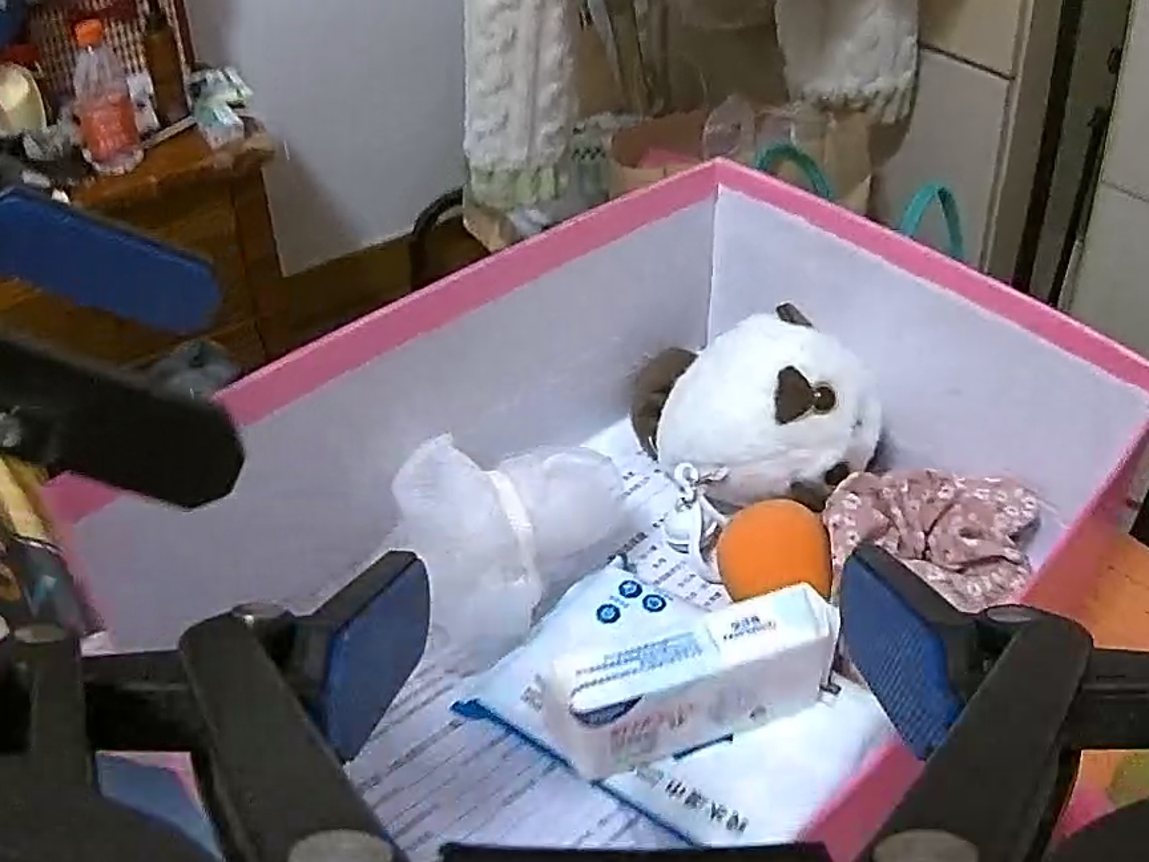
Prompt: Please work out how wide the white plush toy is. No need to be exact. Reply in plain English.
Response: Around 3 inches, I'd say.

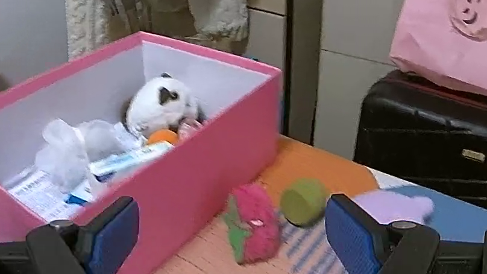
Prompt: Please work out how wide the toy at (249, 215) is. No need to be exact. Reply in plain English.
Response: Around 2 inches, I'd say.

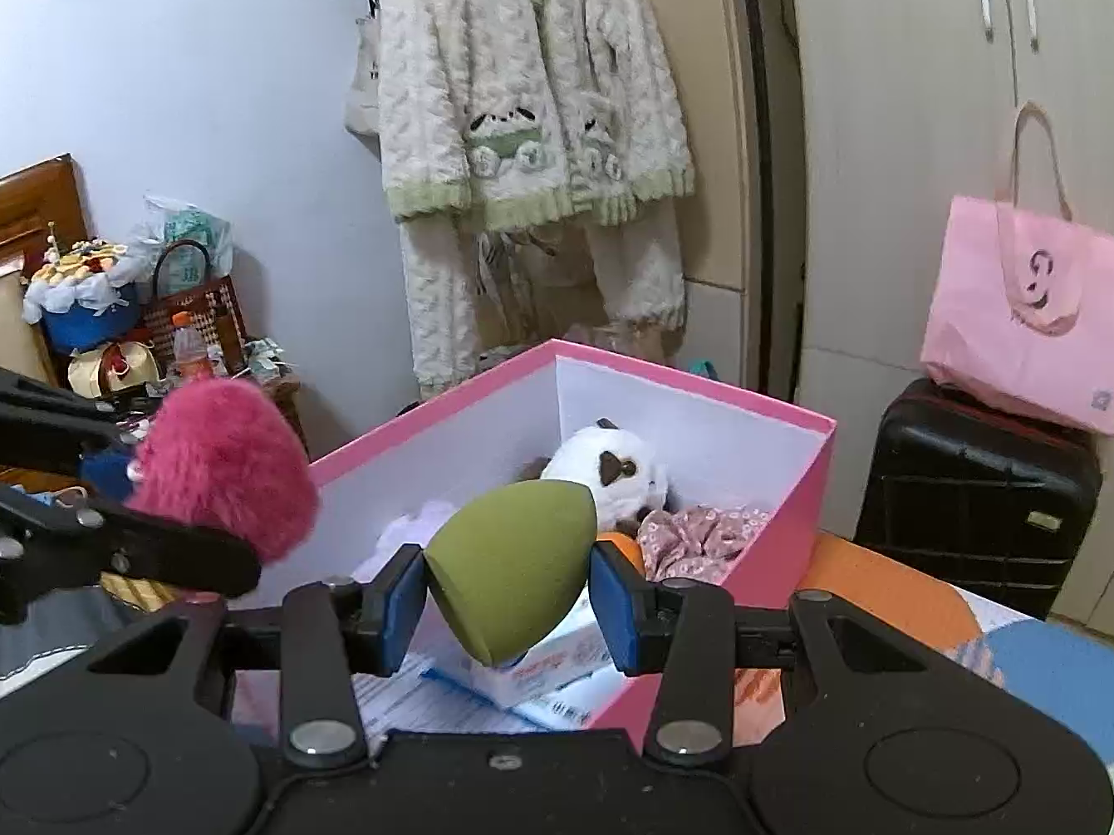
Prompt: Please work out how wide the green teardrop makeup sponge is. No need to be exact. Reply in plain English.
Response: Around 2 inches, I'd say.

